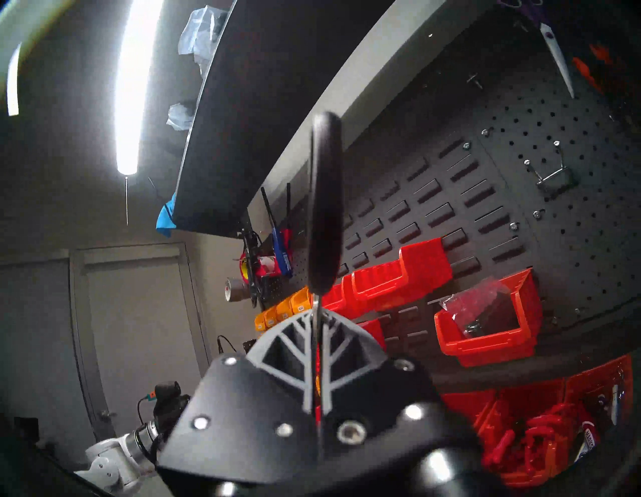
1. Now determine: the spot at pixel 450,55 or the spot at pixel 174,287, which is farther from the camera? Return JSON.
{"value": "spot at pixel 174,287"}
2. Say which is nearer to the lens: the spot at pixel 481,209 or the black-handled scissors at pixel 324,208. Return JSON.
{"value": "black-handled scissors at pixel 324,208"}
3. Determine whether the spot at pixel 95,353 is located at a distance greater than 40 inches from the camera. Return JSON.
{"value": true}
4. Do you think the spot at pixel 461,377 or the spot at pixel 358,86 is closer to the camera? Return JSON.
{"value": "spot at pixel 461,377"}
